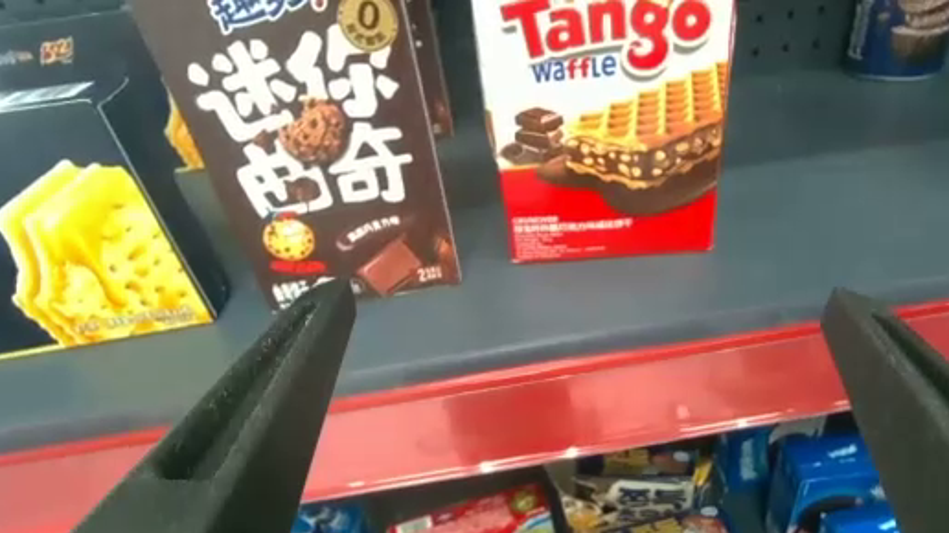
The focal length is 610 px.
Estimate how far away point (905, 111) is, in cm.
40.2
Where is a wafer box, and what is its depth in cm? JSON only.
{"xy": [605, 120], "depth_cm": 25.1}
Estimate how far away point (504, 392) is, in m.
0.241
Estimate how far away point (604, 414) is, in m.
0.247
